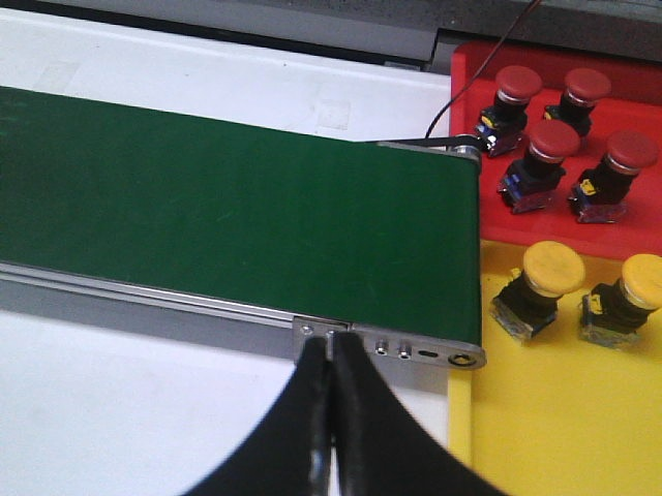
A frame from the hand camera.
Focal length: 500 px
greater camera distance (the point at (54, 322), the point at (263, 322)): point at (54, 322)
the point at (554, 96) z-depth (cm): 52.7
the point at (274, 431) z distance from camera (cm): 7.6
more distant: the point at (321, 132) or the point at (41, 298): point at (321, 132)
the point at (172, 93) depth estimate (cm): 51.2
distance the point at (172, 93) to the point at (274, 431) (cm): 49.4
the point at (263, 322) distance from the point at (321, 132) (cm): 24.0
